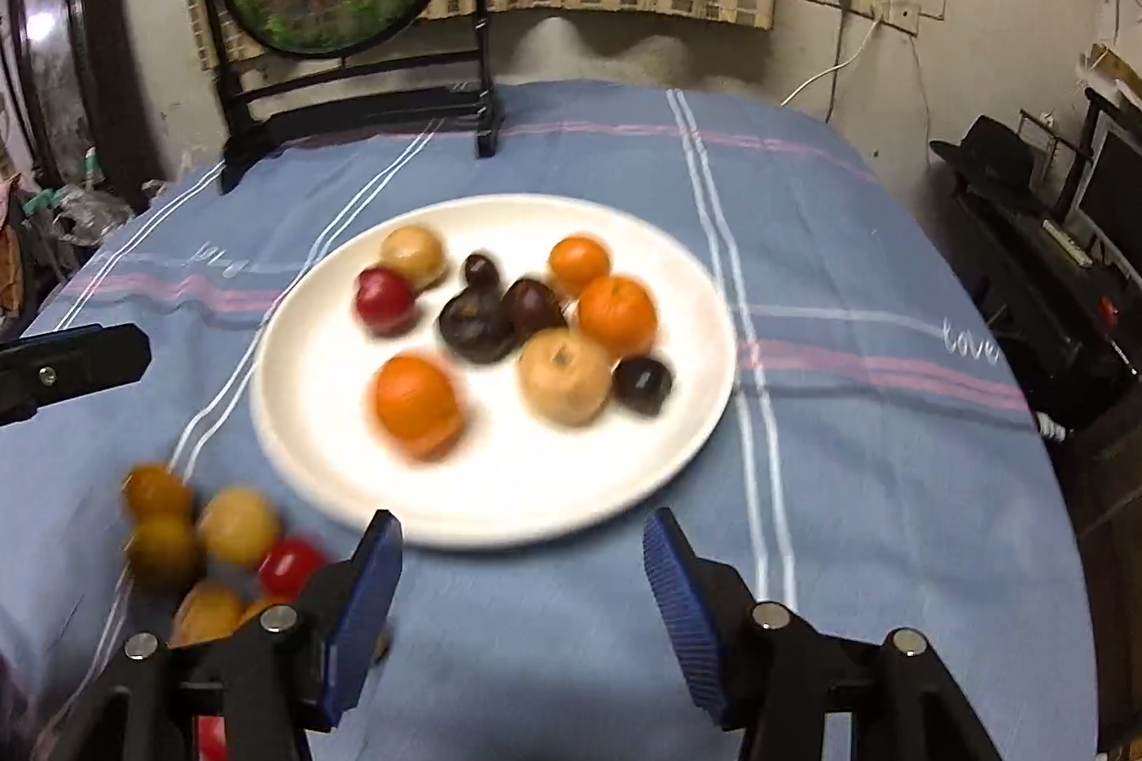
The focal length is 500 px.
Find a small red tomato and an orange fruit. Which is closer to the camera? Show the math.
Small red tomato: pixel (290, 560), depth ≈ 17.9 cm
Orange fruit: pixel (616, 310), depth ≈ 25.0 cm
Compare the depths: 17.9 < 25.0
Closer to the camera: small red tomato
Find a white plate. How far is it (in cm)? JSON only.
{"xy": [521, 479], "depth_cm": 22.4}
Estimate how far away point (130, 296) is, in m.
0.354
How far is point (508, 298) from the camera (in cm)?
26.0
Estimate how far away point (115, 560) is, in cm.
19.6
